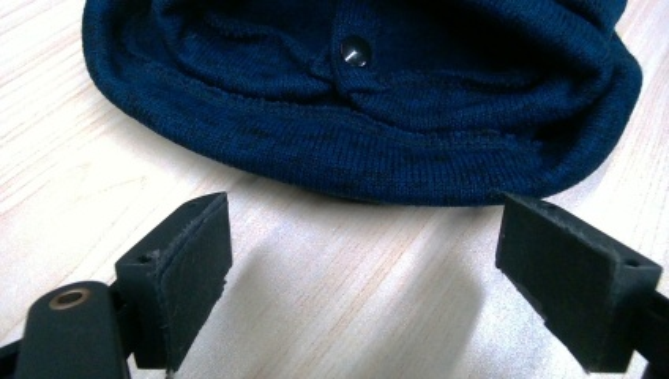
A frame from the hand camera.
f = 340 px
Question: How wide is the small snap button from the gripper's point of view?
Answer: 0.4in

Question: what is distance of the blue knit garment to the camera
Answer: 4.6in

